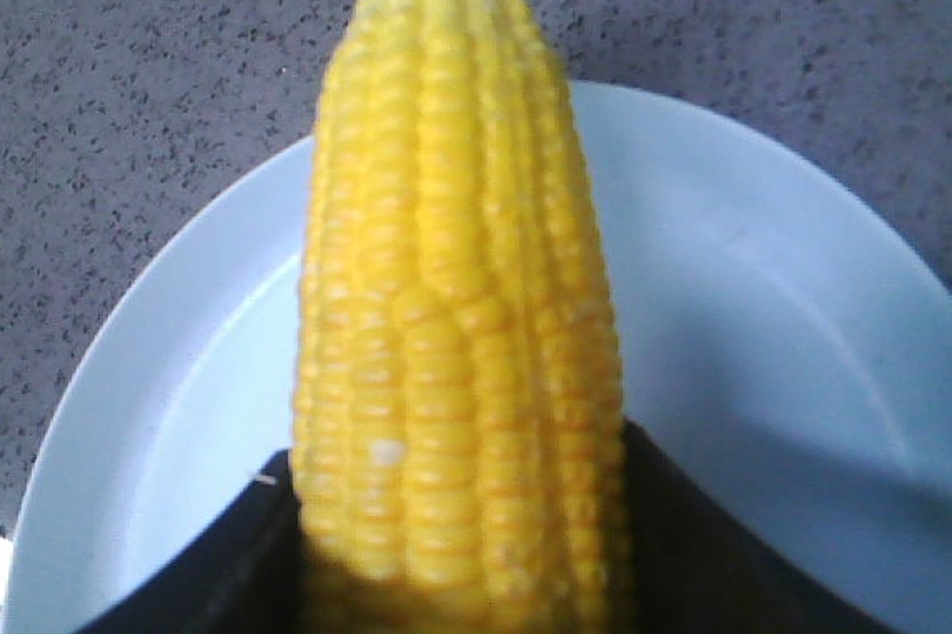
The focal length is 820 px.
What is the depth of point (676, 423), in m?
0.150
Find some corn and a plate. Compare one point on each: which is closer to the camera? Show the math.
Corn: at (458, 401), depth ≈ 9.2 cm
Plate: at (809, 373), depth ≈ 14.0 cm
Depths: 9.2 < 14.0
Closer to the camera: corn
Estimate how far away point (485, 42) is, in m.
0.107
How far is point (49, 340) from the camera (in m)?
0.217
